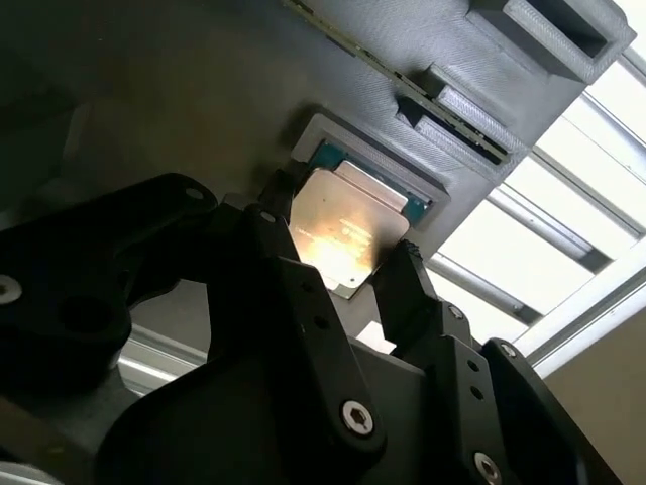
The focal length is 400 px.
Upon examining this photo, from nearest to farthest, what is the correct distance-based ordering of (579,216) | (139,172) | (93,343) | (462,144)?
1. (93,343)
2. (462,144)
3. (139,172)
4. (579,216)

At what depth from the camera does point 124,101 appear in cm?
13.6

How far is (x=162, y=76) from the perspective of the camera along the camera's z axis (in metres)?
0.13

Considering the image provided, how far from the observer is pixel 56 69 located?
130mm

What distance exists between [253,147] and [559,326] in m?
0.17

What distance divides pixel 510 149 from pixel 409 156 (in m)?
0.04

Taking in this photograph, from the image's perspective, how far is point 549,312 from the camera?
0.20m

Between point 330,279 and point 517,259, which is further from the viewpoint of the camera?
point 517,259

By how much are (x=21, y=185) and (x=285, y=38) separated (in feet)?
0.32

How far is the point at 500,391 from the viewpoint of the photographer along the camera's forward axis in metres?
0.10

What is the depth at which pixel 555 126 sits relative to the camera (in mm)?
148

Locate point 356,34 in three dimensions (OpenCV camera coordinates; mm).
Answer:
(11, -65, 126)

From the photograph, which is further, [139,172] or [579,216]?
[579,216]

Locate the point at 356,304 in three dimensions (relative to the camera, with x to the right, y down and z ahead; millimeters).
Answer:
(15, 27, 173)

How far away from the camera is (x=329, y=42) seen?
127 millimetres

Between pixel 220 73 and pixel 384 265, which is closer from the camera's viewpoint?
pixel 220 73

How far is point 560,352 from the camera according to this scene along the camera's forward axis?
21.0 cm

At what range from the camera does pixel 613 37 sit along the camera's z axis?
10.5cm

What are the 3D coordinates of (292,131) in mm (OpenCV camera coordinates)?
(-11, -39, 142)

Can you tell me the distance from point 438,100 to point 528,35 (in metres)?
0.03

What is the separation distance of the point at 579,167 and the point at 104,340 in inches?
6.81

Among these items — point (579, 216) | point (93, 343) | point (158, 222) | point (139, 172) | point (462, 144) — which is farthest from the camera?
point (579, 216)

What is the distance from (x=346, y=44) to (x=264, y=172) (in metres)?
0.05
